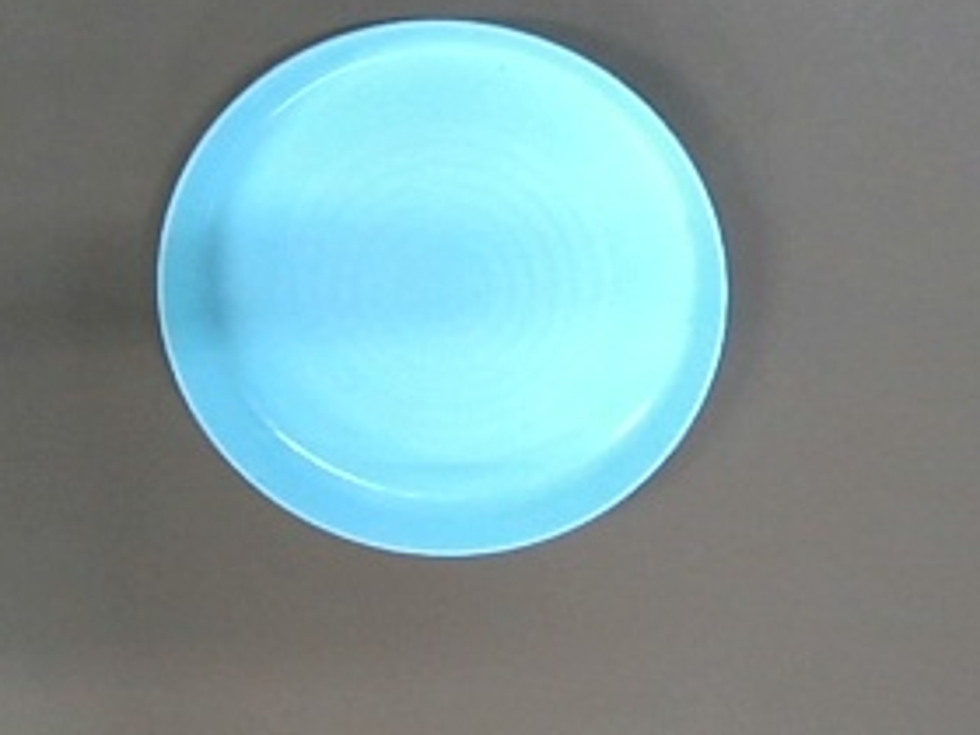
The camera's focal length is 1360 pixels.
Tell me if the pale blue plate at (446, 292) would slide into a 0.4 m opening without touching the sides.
yes
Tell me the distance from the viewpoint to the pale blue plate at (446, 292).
17.9 in
